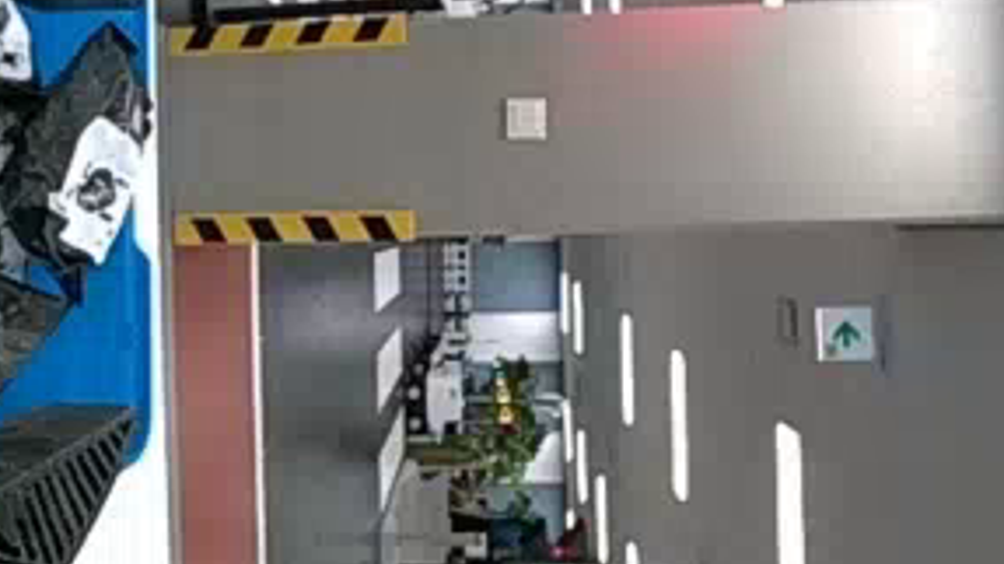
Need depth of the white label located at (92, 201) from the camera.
38.9cm

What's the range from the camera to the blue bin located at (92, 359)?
43.7cm

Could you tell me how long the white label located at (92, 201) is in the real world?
6.7cm

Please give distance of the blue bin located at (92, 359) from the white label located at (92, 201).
10.5cm

